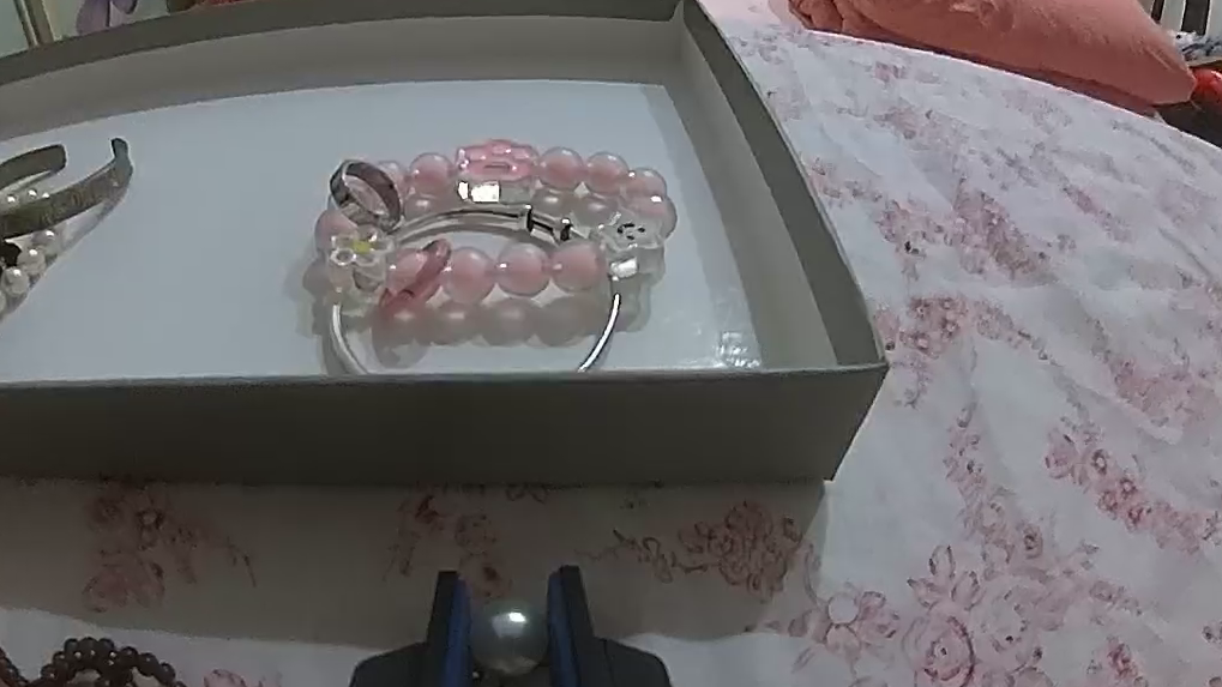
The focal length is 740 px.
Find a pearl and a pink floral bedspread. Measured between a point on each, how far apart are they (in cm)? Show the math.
Pearl: at (507, 636), depth ≈ 11.6 cm
Pink floral bedspread: at (1133, 566), depth ≈ 12.4 cm
Difference in the image plane ≈ 14.7 cm
Depth difference = 12.4 - 11.6 = 0.8 cm
Total distance = √(difference in the image plane² + depth difference²) = √(14.7² + 0.8²) = 14.7 cm
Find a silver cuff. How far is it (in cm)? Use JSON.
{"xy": [101, 187], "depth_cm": 20.4}
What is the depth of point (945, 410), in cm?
15.5
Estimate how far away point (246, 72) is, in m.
0.261
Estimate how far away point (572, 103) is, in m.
0.242
